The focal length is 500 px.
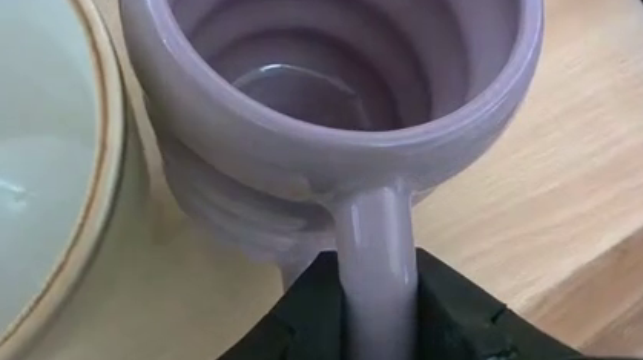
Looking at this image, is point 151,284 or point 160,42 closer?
point 160,42

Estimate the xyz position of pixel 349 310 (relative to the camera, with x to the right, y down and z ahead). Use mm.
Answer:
(5, 22, 83)

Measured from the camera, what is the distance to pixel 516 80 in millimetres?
95

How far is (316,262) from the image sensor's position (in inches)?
3.84

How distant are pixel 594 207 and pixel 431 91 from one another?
0.126 metres

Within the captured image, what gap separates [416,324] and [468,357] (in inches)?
0.82

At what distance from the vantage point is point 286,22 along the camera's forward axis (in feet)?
0.519

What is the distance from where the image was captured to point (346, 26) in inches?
6.21

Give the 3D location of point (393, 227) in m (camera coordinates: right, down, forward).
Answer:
(0.012, 0.008, 0.086)

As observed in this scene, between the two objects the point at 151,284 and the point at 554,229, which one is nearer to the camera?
the point at 151,284

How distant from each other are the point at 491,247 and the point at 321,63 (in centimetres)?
10.7

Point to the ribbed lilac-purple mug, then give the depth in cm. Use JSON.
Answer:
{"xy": [336, 75], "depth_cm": 17.1}

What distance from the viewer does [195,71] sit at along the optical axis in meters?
0.082

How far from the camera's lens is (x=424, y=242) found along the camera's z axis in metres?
0.205

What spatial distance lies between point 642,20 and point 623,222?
110 millimetres

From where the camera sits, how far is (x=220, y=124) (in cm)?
8.4

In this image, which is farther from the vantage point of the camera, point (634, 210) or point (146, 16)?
point (634, 210)

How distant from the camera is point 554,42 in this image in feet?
0.798
